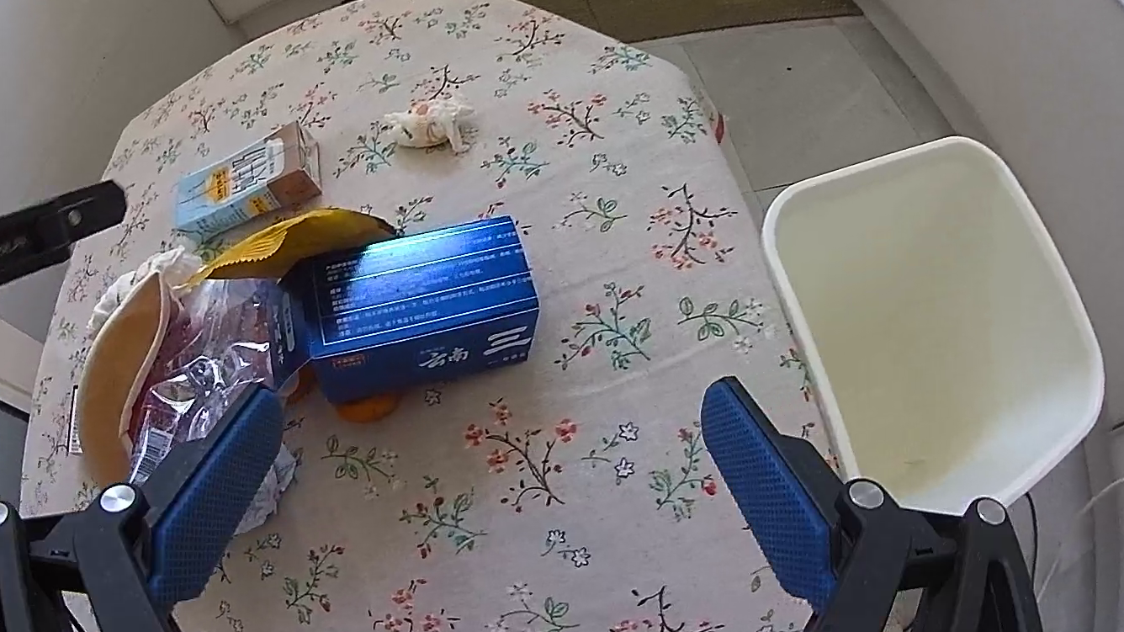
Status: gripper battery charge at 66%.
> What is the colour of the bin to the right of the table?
The bin is white.
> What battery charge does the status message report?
66%
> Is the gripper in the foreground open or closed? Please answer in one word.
Open
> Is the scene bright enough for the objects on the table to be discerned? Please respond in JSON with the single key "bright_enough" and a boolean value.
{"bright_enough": true}
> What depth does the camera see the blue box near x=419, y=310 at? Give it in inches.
8.9
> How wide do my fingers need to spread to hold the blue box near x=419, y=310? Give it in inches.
2.8
